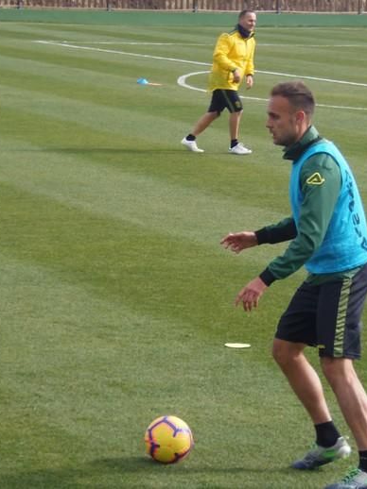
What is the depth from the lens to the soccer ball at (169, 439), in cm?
721.5
